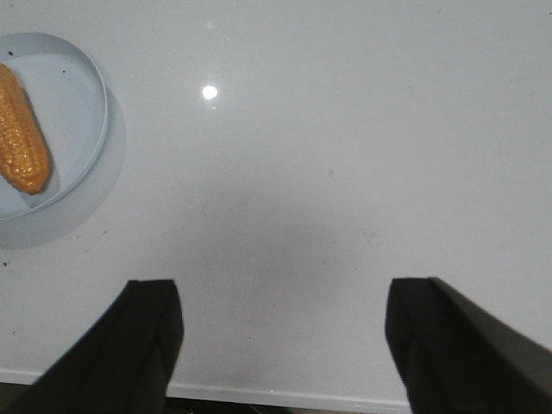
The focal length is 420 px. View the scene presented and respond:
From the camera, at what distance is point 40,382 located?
74 millimetres

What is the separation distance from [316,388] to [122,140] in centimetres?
26.9

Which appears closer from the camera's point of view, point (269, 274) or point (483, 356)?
point (483, 356)

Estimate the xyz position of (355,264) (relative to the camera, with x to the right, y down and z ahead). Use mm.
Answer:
(67, 55, 345)

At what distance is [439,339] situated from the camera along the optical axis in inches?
3.38

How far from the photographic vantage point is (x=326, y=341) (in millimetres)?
330

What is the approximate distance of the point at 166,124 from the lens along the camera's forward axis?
0.393m

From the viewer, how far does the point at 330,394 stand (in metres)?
0.319

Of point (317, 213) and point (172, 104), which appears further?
point (172, 104)

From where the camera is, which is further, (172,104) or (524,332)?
(172,104)

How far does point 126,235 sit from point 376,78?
0.862ft

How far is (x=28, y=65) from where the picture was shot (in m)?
0.422

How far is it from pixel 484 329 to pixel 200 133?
33.4cm

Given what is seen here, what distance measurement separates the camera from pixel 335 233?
1.158 feet

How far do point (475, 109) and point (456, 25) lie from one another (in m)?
0.087

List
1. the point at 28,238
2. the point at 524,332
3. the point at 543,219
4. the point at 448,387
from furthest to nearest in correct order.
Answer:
the point at 28,238 → the point at 543,219 → the point at 524,332 → the point at 448,387

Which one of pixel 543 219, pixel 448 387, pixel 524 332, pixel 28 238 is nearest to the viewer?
pixel 448 387

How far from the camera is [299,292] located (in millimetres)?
341

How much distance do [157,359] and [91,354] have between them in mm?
14

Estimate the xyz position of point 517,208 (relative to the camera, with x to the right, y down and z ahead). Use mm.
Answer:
(199, 9, 348)

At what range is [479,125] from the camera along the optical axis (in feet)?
1.213

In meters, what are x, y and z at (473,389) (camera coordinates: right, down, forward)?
(0.034, 0.033, 0.073)

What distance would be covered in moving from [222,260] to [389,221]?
14.3cm
